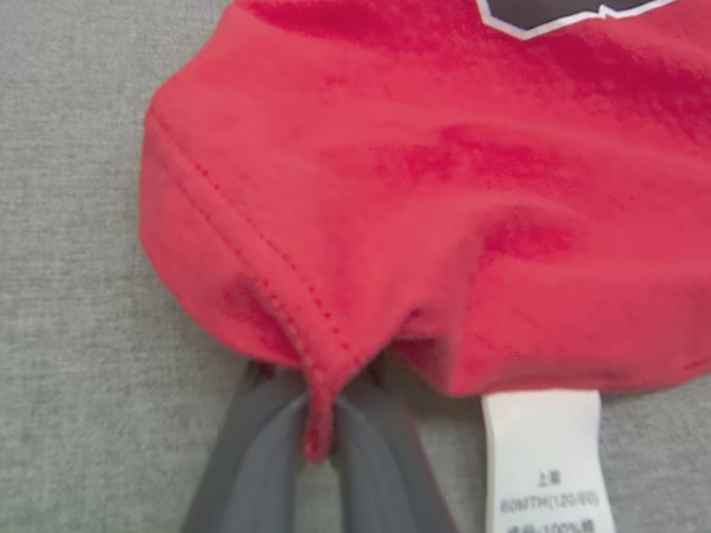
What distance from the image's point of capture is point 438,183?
0.141m

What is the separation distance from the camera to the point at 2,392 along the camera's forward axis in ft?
0.341

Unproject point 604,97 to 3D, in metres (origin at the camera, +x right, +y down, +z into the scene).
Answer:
(0.078, -0.053, 0.182)

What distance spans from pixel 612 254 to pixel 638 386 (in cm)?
3.3

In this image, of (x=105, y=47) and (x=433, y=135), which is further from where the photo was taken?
(x=105, y=47)

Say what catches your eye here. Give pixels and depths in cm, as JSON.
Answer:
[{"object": "white care label", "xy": [547, 478], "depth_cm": 11.2}]

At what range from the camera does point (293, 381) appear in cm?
8.2

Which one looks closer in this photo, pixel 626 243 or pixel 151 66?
pixel 626 243

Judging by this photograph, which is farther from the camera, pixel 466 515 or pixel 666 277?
pixel 666 277

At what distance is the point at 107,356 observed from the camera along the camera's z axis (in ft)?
0.368

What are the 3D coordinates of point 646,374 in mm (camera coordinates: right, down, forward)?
(65, 24, 130)

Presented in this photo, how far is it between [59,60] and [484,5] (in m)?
0.131

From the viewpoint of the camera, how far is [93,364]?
110 mm

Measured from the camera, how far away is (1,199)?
0.131 m

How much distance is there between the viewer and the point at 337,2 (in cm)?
17.4

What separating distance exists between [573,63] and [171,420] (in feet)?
0.514

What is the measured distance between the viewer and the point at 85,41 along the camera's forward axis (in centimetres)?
17.8

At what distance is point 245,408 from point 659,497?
92 millimetres
